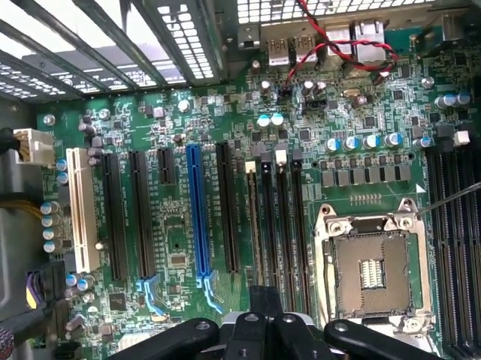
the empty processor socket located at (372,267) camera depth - 8.1 inches
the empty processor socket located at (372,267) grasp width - 1.9 inches
